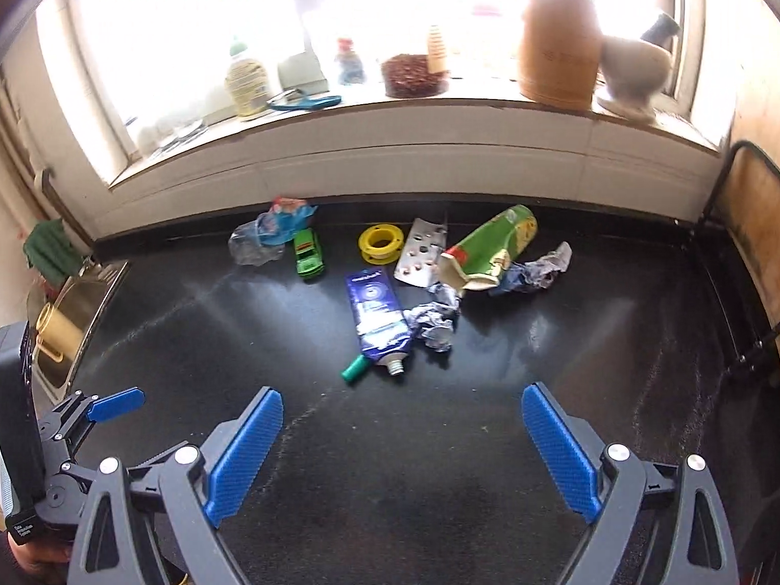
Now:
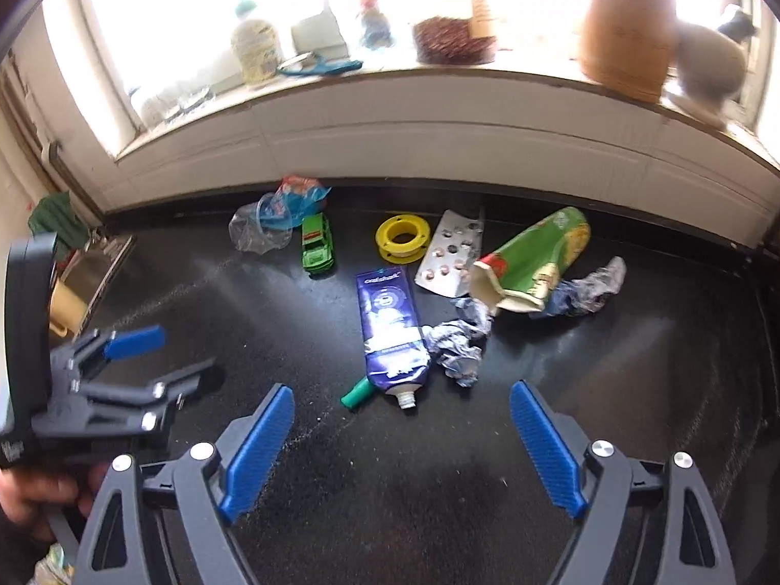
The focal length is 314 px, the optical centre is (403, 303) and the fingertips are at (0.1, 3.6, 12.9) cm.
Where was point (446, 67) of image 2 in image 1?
[410, 99]
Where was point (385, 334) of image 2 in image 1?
[372, 319]
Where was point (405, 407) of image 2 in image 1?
[395, 372]
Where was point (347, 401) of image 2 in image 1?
[347, 375]
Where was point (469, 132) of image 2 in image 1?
[431, 151]
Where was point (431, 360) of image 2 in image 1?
[412, 334]
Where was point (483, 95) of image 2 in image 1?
[441, 119]
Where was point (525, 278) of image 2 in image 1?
[484, 264]
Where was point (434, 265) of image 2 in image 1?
[409, 262]
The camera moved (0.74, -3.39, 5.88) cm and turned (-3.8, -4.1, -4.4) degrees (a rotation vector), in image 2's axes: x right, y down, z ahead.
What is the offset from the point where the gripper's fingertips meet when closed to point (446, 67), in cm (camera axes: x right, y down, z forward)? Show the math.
Match in image 1: (410, 99)
Lens distortion: too large to triangulate
Estimated depth ≈ 21.9 cm
Right of the camera ≈ 3.9 cm
Down from the camera ≈ -21.1 cm
Offset = (right, down, depth) − fingertips = (3.9, -21.1, 21.9) − (0.1, 3.6, 12.9) = (3.8, -24.7, 9.0) cm
Would closing now pinch that exact spot? no
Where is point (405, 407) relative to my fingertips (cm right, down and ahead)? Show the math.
Match in image 1: (395, 372)
Lens distortion: small
With the camera's turn undone = (395, 372) rotated by (3.8, 4.1, 4.4) degrees = (413, 351)
Parallax in y = 351 − 407 = -56 px
Pixels from centre = 351 − 303 = 48 px
Depth = (focal length × move down − pixels from centre × move ahead) ÷ parallax = (314 × (-3.39) − 48 × 5.88) ÷ (-56) = (-1064.46 − 282.24) ÷ (-56) = -1346.7 ÷ (-56) = 24.0 cm
Right of the camera ≈ 0.2 cm
Down from the camera ≈ 8.2 cm
Offset = (right, down, depth) − fingertips = (0.2, 8.2, 24.0) − (0.1, 3.6, 12.9) = (0.1, 4.6, 11.1) cm
Would closing now pinch that exact spot? no
